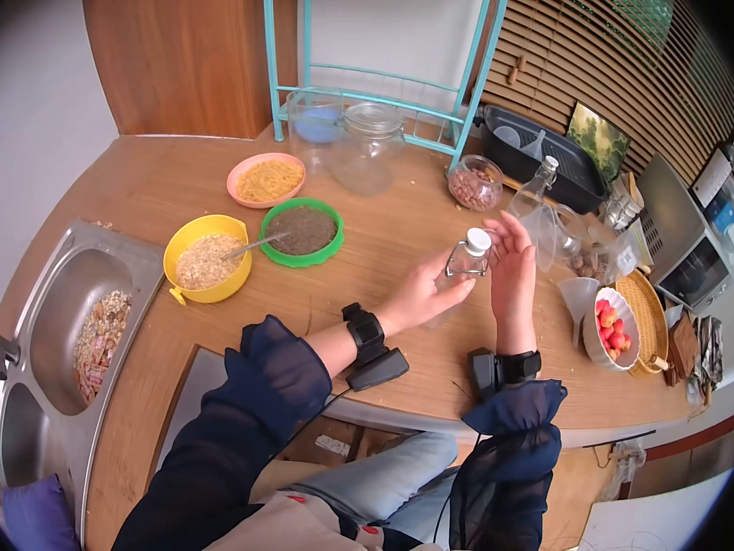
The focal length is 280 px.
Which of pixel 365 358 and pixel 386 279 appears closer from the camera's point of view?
pixel 365 358

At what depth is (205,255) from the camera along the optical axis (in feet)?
1.141

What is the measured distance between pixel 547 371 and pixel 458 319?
7.19 inches

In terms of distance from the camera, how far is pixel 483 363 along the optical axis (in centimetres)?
30.8

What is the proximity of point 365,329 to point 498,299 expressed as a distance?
0.558 ft

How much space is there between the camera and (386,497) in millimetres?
408

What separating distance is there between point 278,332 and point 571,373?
1.506ft

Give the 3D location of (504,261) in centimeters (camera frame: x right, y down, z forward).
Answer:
(17.4, -1.7, 32.8)

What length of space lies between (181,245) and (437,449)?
2.065 ft

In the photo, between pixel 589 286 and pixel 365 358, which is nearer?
pixel 365 358

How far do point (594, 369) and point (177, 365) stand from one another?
0.667 meters

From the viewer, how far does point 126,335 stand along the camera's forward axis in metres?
0.289

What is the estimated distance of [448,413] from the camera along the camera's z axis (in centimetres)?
32.0

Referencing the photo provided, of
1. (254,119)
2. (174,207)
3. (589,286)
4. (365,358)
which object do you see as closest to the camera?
(365,358)

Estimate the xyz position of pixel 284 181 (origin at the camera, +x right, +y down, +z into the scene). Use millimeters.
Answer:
(-140, -162, 452)

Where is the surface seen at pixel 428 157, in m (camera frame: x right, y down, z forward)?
(0.139, -0.260, 0.580)

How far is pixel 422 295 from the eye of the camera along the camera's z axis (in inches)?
12.00

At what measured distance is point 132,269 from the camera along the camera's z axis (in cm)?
35.3

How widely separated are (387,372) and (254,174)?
0.399m

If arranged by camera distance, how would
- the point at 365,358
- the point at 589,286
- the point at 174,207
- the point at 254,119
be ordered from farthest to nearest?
the point at 254,119 > the point at 174,207 > the point at 589,286 > the point at 365,358

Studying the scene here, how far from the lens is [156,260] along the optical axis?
36.0cm

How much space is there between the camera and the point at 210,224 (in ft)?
1.263
